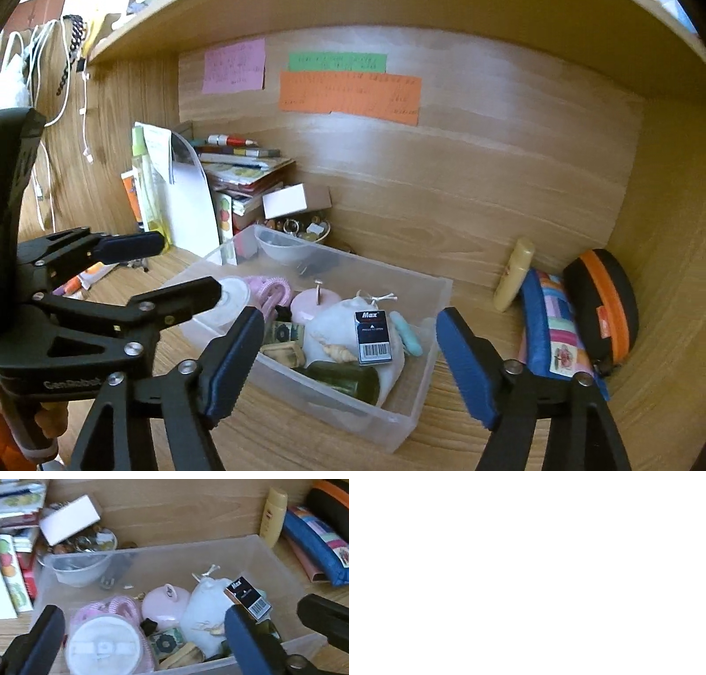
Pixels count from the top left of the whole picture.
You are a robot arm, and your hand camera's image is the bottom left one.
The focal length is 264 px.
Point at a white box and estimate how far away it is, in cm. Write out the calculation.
Location: (71, 518)
Endpoints: (61, 506), (76, 533)
Span in the image = √((76 - 61)² + (533 - 506)²) = 31 px
Real span ≈ 3.6 cm
Depth = focal length · real span / span in the image = 264 · 3.6 / 31 = 30.7 cm
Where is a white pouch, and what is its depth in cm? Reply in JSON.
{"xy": [206, 610], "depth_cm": 24.2}
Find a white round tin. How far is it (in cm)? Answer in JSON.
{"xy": [103, 649], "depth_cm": 19.1}
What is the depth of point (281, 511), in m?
0.379
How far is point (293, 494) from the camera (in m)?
0.430
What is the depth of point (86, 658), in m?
0.187
